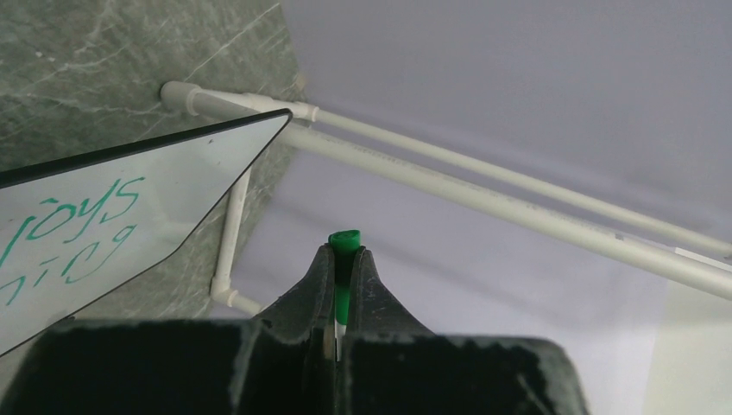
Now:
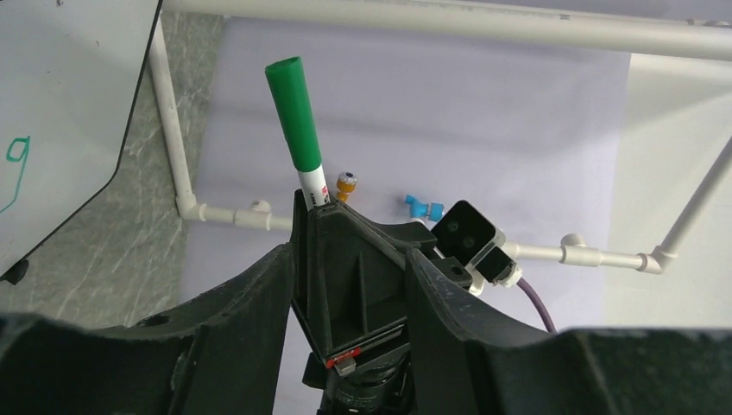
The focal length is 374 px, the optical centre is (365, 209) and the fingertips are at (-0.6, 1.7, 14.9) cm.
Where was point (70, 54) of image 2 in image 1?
[197, 169]
